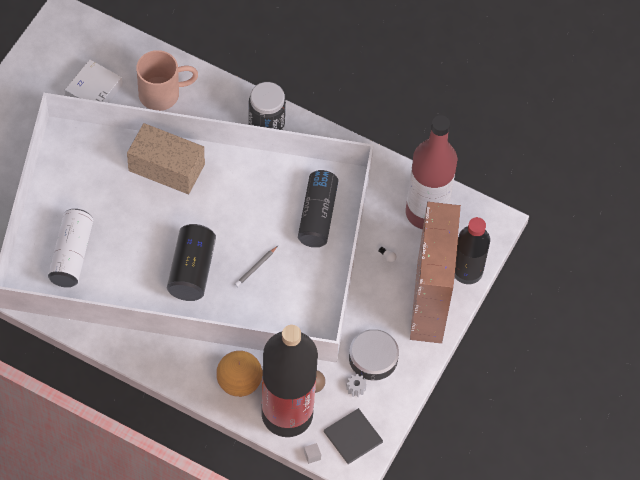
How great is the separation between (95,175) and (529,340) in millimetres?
1099

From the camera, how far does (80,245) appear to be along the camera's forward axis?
3.63 metres

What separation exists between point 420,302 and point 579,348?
0.96 m

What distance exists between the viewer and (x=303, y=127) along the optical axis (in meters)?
3.82

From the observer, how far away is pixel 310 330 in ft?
11.86

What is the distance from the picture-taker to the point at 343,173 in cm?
376.9

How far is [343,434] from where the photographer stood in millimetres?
3517

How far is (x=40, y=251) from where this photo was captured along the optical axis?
367.0 centimetres

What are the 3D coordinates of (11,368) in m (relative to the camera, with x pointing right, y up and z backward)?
(-0.474, -0.198, -3.205)

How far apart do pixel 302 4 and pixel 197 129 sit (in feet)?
3.52

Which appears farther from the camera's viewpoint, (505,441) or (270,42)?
(270,42)

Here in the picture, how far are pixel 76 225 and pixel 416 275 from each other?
60.1 centimetres

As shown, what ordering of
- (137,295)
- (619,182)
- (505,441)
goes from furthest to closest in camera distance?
1. (619,182)
2. (505,441)
3. (137,295)

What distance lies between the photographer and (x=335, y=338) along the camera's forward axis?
11.842ft

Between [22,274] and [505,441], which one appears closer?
[22,274]

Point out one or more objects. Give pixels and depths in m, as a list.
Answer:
- can [191,262]: 3.596 m
- box [435,272]: 3.440 m

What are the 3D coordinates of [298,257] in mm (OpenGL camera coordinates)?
(-38, -31, -3683)

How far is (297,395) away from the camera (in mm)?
3375
